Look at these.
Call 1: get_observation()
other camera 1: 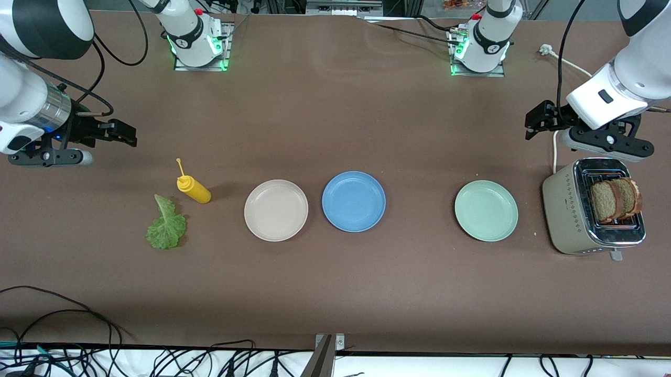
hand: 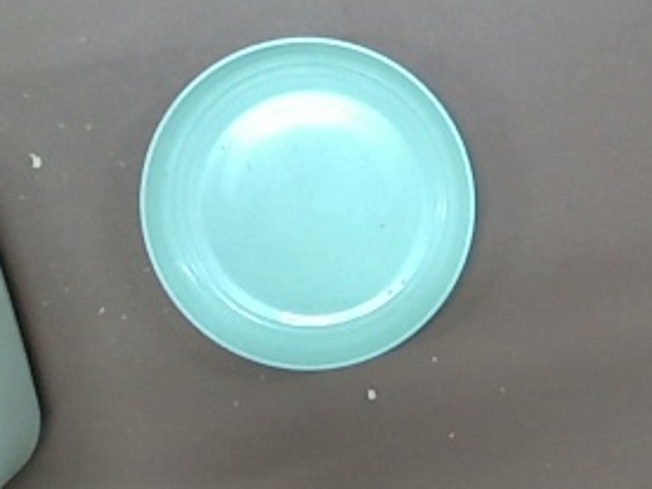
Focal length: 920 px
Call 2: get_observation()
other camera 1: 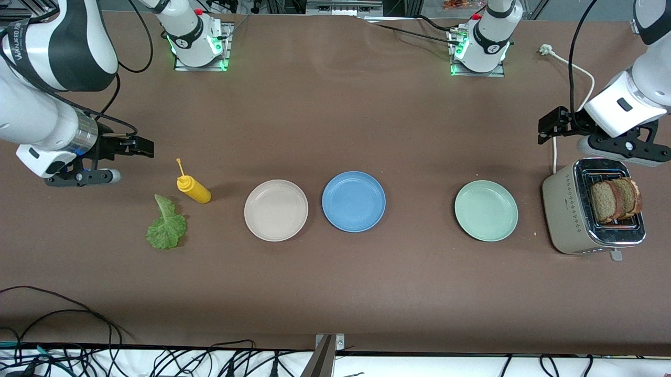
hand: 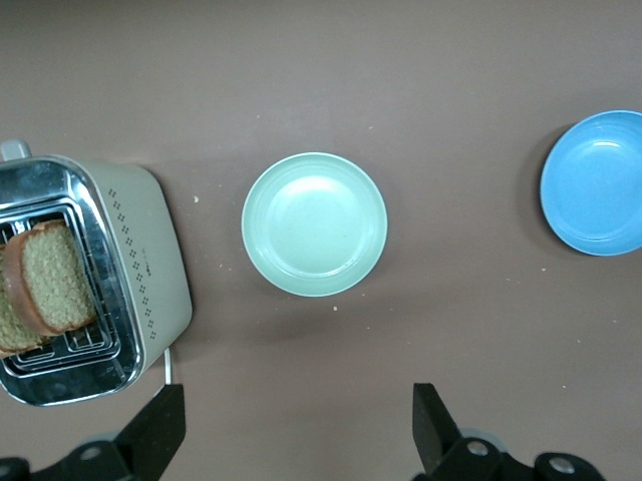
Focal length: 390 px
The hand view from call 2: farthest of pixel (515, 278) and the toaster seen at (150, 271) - Pixel (515, 278)
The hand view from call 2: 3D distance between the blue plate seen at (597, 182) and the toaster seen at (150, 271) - 60.5 centimetres
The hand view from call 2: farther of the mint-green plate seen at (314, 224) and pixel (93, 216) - The mint-green plate seen at (314, 224)
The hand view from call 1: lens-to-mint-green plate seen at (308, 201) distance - 56.5 centimetres
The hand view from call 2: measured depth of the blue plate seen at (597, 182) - 54.4 centimetres
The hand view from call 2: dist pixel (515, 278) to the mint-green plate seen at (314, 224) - 30.7 centimetres
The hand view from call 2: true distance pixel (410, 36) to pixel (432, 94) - 8.2 centimetres
